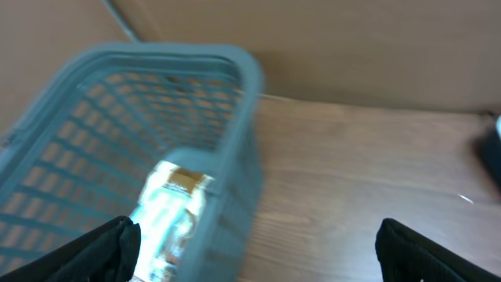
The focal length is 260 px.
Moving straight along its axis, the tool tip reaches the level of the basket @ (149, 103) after 13.2 in.
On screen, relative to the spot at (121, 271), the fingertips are higher.
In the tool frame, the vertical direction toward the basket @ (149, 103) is down.
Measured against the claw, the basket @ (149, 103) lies left.
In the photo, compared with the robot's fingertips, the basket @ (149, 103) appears higher.
